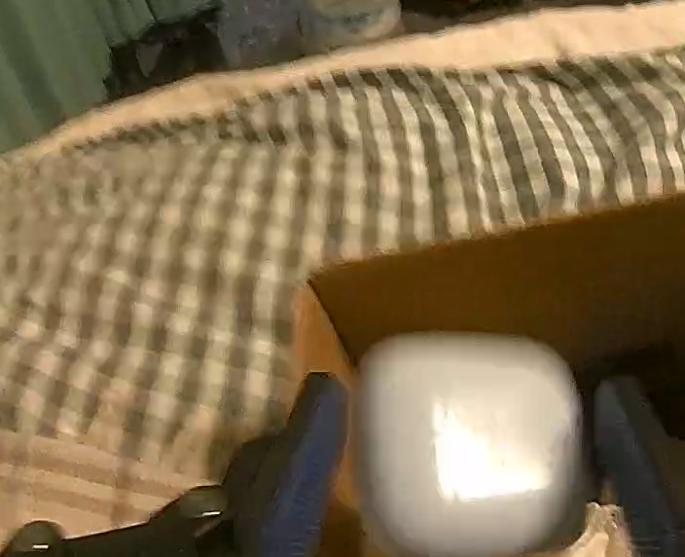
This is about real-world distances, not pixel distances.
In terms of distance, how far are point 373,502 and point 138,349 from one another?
18.1 centimetres

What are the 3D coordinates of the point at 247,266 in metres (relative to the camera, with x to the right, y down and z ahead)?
(-0.044, -0.005, 0.278)

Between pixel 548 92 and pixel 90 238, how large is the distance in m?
0.29

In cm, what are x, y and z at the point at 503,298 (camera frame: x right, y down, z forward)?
(5.2, 0.7, 18.9)

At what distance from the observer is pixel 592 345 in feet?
0.68

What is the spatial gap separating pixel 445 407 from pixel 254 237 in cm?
20.1

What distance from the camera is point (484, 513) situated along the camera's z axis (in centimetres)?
8.9

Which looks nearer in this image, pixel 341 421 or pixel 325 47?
pixel 341 421

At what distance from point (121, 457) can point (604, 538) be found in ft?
0.55

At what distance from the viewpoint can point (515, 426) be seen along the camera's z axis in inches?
3.76

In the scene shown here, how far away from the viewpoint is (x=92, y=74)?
5.579 feet

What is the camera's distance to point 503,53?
0.49 meters

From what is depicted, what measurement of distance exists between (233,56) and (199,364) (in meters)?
1.56

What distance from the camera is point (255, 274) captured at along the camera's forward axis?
0.28m

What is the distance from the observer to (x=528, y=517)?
0.289 feet

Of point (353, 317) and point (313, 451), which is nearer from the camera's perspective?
point (313, 451)

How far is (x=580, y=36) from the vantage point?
49.2 cm

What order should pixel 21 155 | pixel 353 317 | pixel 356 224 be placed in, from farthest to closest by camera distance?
pixel 21 155 → pixel 356 224 → pixel 353 317

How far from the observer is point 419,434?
0.10 meters

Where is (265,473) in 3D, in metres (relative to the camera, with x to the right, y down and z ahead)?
(-0.013, 0.030, 0.090)

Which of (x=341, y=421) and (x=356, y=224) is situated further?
(x=356, y=224)

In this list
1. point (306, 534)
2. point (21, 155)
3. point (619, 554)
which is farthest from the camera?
point (21, 155)

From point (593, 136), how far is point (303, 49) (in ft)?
4.61
